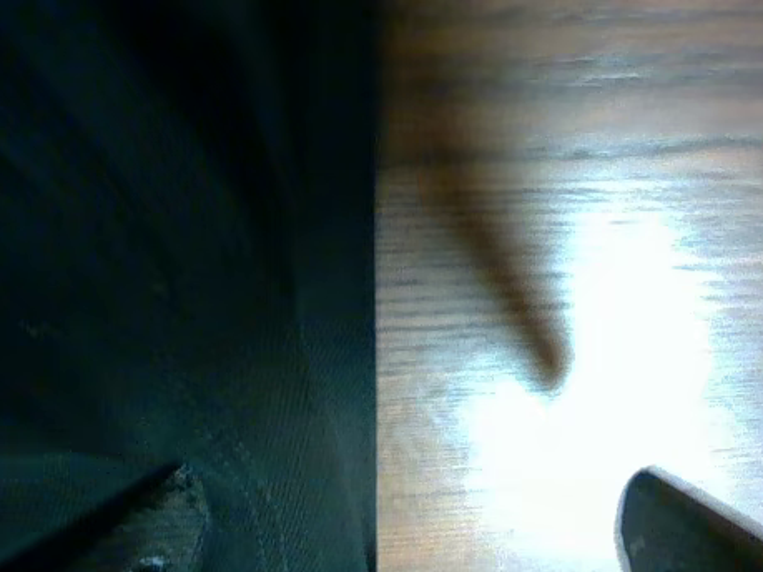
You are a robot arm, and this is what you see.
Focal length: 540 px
How deep is the dark cloth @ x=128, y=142 relative to the fingertips, in the gripper's pointing direction? around 0.6 centimetres
What would it take, sideways and vertically, for the arm to point at the dark cloth? 4.0 centimetres left and 6.0 centimetres up
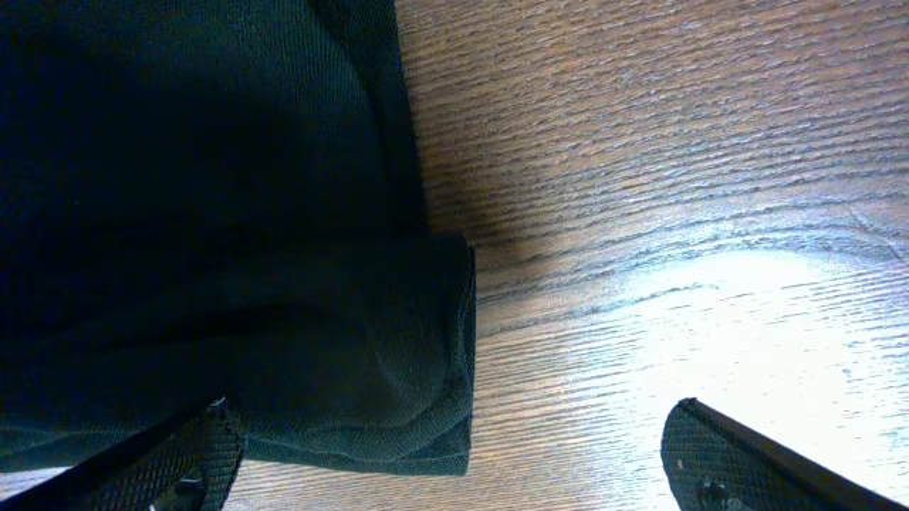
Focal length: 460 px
How deep is the fabric @ x=225, y=264 relative to the fingertips, in the gripper's pointing direction? around 4.8 centimetres
What would it take, sideways and vertically, for the arm to point at the fabric @ x=225, y=264? 6.6 centimetres left and 1.3 centimetres up
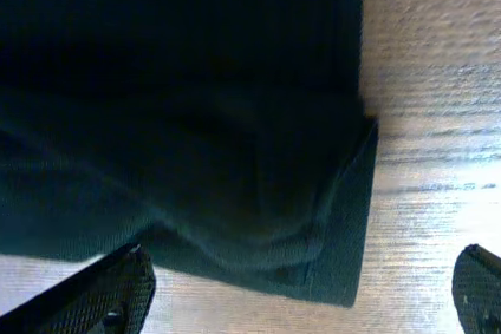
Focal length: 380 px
How deep is the fabric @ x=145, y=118 relative to the fingertips, in the gripper's pointing direction? around 4.3 centimetres
What would it take, sideways and vertically, for the arm to point at the fabric? 5.1 centimetres left and 2.1 centimetres up
